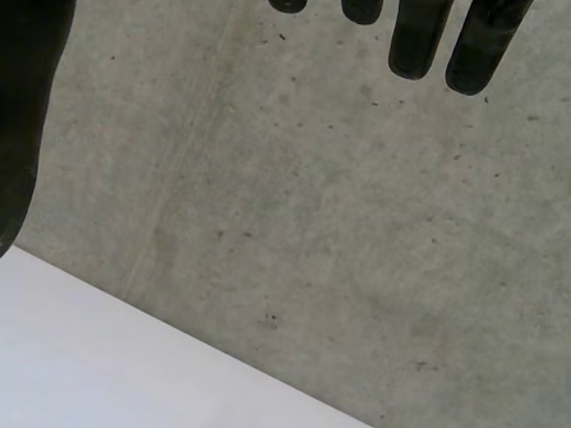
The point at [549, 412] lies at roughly 64.6 centimetres from the camera.
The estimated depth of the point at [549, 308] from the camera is 63.2 centimetres.
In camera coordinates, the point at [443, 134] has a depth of 62.8 centimetres.
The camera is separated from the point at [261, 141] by 66.7 centimetres.
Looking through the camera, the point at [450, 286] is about 64.9 centimetres away.
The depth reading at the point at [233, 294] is 69.9 centimetres.
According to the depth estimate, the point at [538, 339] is 63.8 centimetres from the camera.
